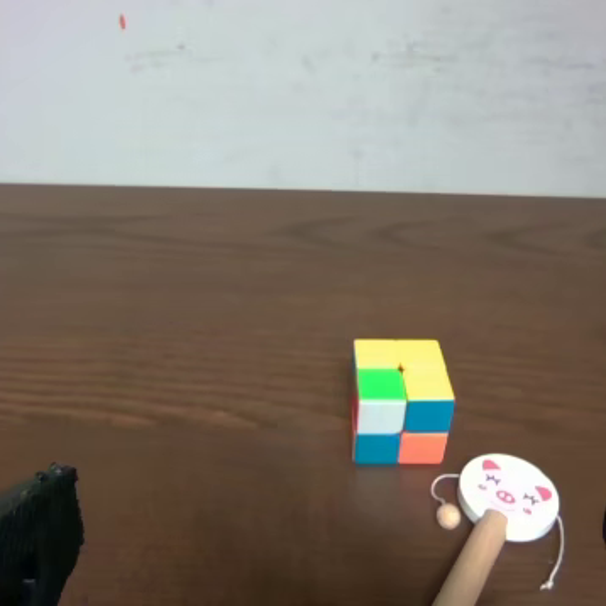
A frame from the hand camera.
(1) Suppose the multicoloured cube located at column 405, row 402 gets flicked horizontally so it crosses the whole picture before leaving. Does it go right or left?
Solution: left
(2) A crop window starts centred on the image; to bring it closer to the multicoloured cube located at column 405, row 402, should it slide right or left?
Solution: right
